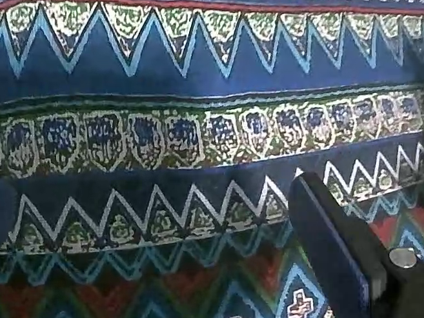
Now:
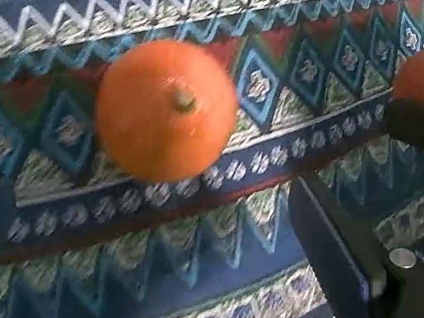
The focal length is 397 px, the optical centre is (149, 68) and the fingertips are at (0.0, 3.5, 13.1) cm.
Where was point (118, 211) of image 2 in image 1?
out of view
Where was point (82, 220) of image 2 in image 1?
out of view
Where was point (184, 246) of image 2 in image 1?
[366, 36]
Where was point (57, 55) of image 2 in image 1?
out of view
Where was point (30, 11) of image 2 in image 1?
out of view
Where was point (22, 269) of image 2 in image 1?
[248, 18]
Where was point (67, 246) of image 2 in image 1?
[283, 10]
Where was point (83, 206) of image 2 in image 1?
out of view
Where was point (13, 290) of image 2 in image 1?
[239, 33]
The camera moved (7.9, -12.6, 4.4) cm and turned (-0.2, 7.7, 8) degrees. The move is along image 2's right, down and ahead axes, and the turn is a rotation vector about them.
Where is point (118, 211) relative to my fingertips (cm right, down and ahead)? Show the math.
In image 1: out of view, so can't triangulate
Estimated depth ≈ 18.4 cm
Right of the camera ≈ -1.5 cm
Down from the camera ≈ 7.0 cm
Offset = (right, down, depth) - fingertips = (-1.5, 7.0, 18.4) - (0.0, 3.5, 13.1) = (-1.5, 3.5, 5.3) cm
Would closing now pinch that exact spot? no
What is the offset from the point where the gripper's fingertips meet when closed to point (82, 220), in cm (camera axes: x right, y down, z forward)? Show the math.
In image 1: out of view, so can't triangulate
Estimated depth ≈ 17.9 cm
Right of the camera ≈ -3.2 cm
Down from the camera ≈ 7.3 cm
Offset = (right, down, depth) - fingertips = (-3.2, 7.3, 17.9) - (0.0, 3.5, 13.1) = (-3.2, 3.8, 4.8) cm
Would closing now pinch that exact spot? no
